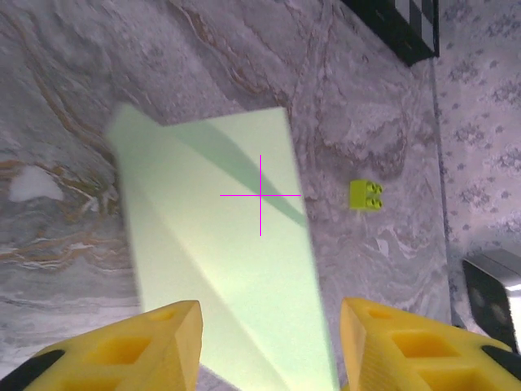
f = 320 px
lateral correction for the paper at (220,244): left
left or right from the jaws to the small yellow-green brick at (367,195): right
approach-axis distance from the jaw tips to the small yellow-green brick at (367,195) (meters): 0.240
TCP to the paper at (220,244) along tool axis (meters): 0.059
